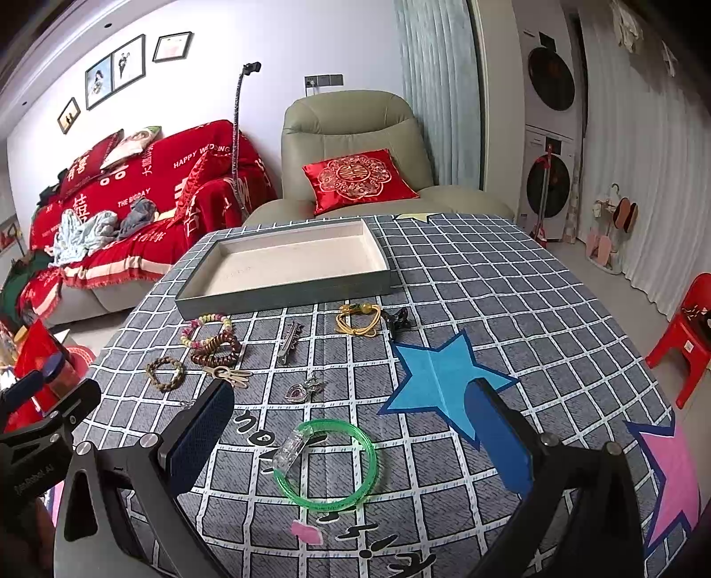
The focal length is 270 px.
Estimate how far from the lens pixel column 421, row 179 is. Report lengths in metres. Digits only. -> 1.289
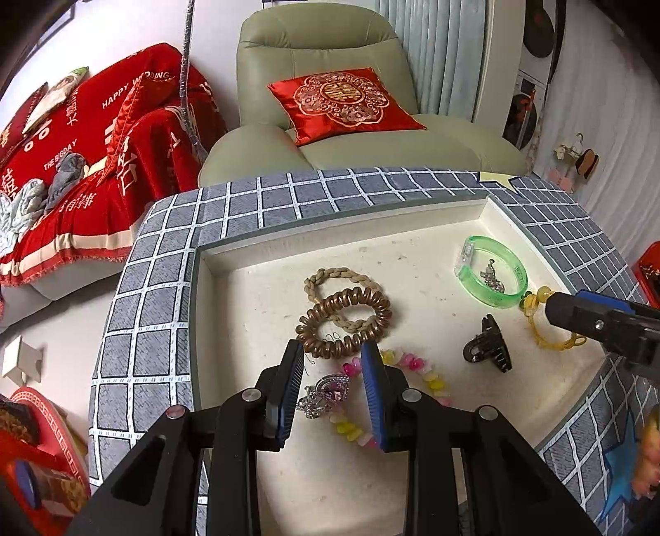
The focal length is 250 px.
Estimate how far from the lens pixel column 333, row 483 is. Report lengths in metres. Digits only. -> 0.107
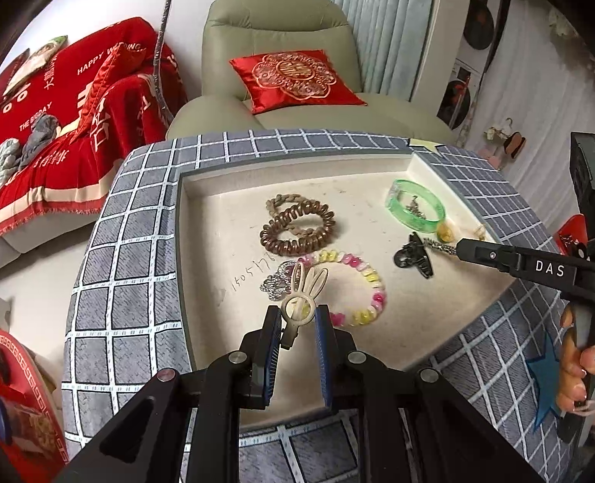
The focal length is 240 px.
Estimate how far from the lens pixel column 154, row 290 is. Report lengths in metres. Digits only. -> 0.157
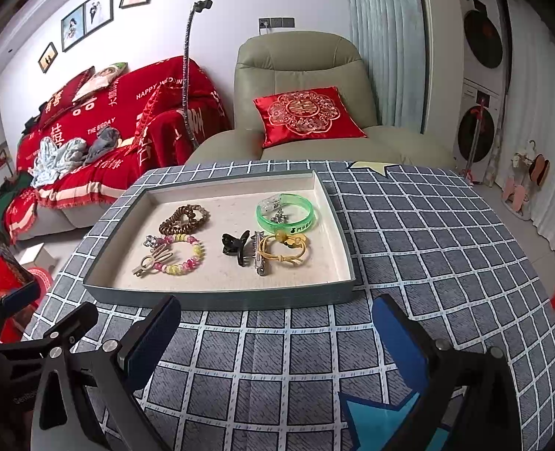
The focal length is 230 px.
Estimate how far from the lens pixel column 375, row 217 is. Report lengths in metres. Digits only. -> 0.296
